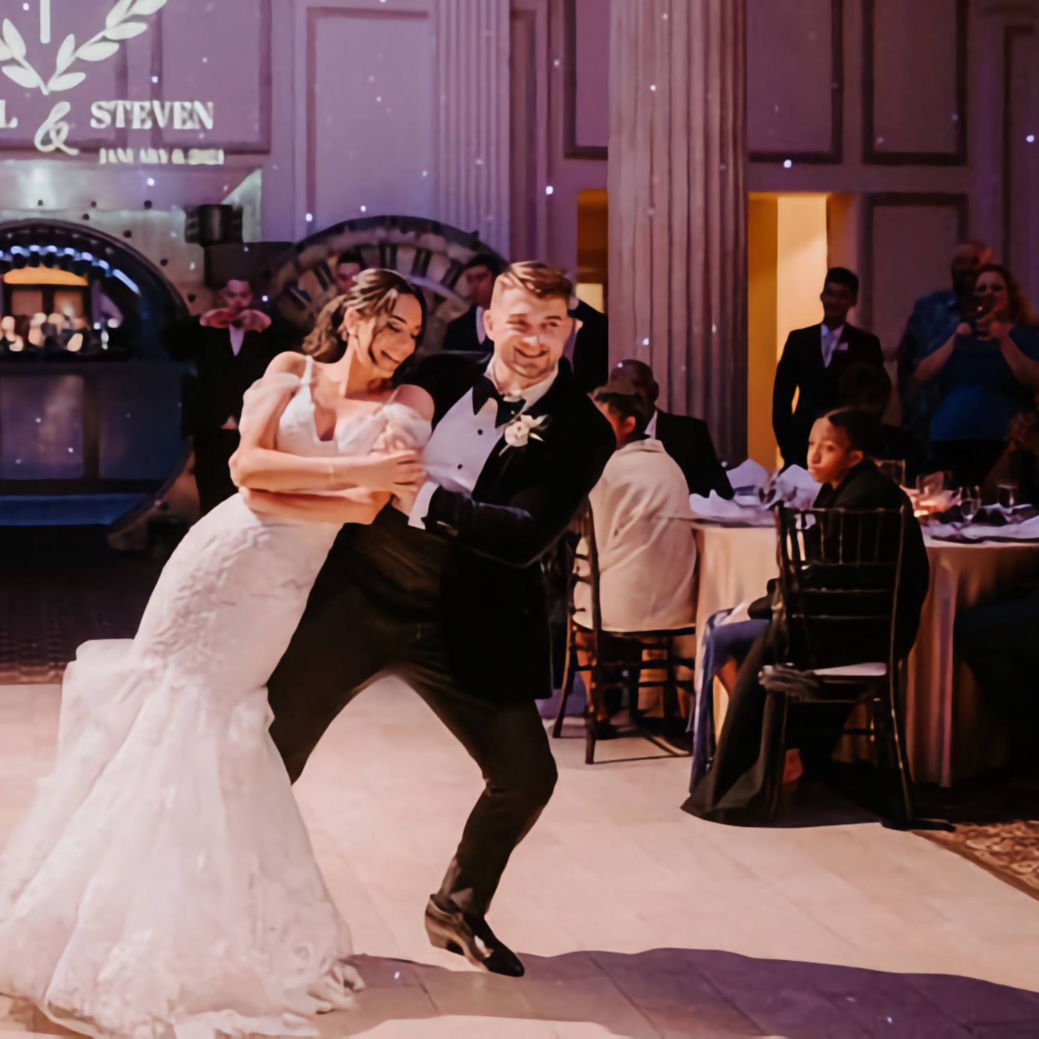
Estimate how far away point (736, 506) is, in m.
4.910
